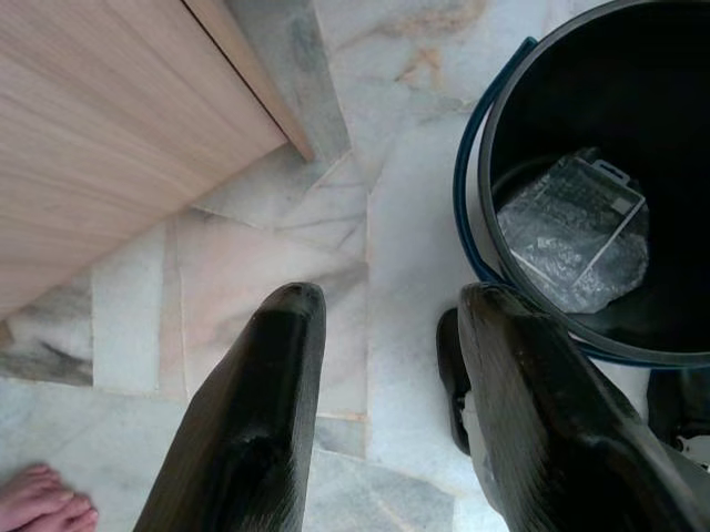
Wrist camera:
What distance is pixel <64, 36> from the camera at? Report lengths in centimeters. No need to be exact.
26 centimeters.
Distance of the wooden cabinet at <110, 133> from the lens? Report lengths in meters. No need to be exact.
0.36 meters.
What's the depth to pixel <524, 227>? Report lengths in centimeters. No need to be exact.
57 centimeters.
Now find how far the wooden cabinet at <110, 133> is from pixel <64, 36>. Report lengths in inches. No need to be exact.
4 inches.
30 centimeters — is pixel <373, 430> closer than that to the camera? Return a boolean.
False
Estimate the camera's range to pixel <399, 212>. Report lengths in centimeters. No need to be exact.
63 centimeters.
